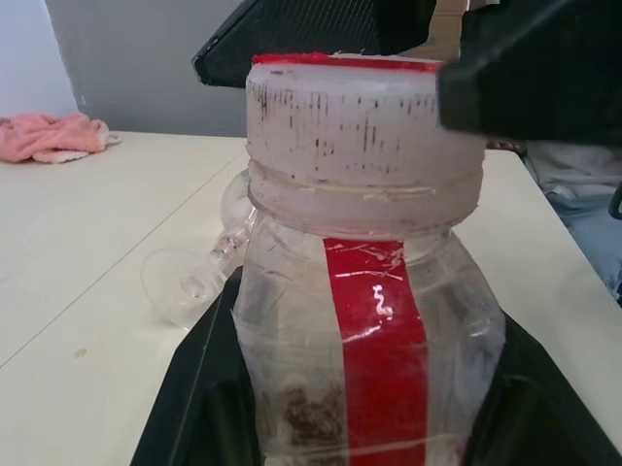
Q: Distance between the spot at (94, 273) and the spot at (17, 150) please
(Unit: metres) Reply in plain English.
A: About 0.376 m, straight-line.
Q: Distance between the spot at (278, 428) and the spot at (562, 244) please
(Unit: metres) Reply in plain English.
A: About 0.369 m, straight-line.
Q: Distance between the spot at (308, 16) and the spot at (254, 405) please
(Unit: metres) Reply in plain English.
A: About 0.076 m, straight-line.
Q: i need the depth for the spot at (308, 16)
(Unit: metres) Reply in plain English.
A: Somewhere near 0.080 m.
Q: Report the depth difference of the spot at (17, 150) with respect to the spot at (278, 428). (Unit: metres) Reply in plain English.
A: The spot at (17, 150) sits 0.491 m further back.
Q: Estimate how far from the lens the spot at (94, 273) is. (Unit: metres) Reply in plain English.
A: Somewhere near 0.315 m.
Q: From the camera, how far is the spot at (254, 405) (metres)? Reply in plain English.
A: Around 0.061 m.
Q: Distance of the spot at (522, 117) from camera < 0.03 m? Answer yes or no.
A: no
